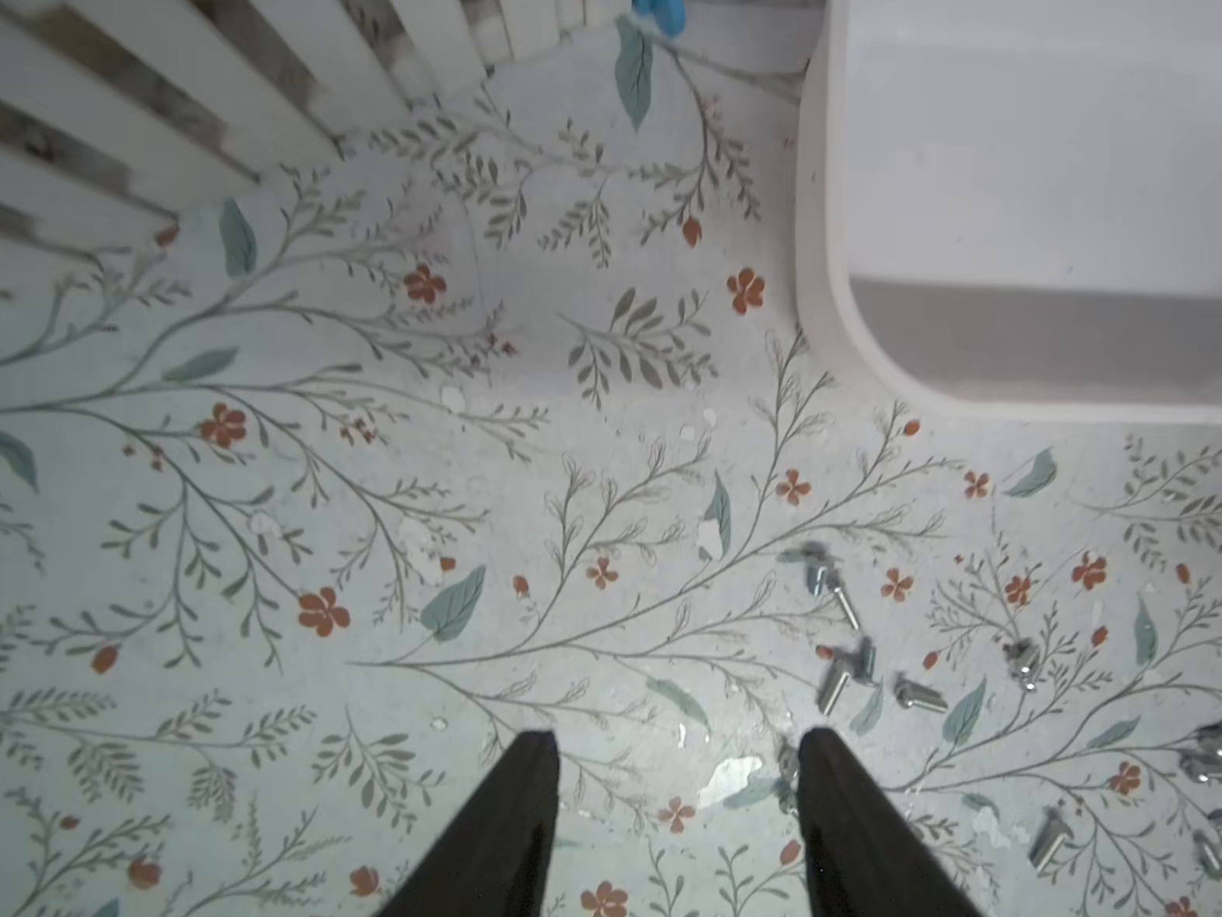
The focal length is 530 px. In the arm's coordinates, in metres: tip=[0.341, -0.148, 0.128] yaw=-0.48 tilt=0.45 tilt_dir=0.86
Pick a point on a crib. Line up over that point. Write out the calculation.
Crib: at (142, 101)
Where the gripper would land: (657, 580)
Gap right in the image ≈ -0.151 m
Gap up in the image ≈ 0.147 m
Image right, in the arm's axes = (cos(yaw), sin(yaw)) = (cos(-0.48), sin(-0.48)) = (0.887, -0.462)
Image up, in the arm's axes = (-sin(yaw), cos(yaw)) = (0.462, 0.887)
Move = gap right × image right + gap up × image up = -0.151 × (0.887, -0.462) + 0.147 × (0.462, 0.887) = (-0.066, 0.200) m
New position = tip + move = (0.341, -0.148) + (-0.066, 0.200) = (0.275, 0.052) m
Length of the move = √((-0.066)² + 0.200²) = 0.211 m
Already lined up (within 0.02 m)? 0.211 ≥ 0.02, so no
